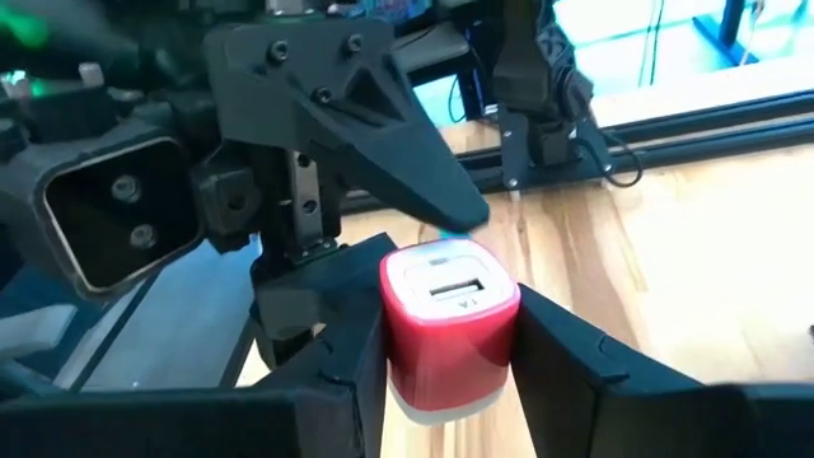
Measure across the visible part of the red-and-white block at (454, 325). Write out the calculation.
True size ≈ 4.4 cm
Endpoints: (443, 239), (466, 416)
Apparent size = sqrt((466 - 443)^2 + (416 - 239)^2) = 178 px
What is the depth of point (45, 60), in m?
0.141
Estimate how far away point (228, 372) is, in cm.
44.8
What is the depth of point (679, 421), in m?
0.045
